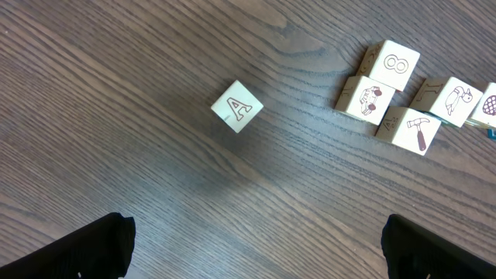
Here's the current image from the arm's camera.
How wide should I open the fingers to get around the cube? Approx. 2.9 cm.
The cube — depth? Approx. 19.3 cm.
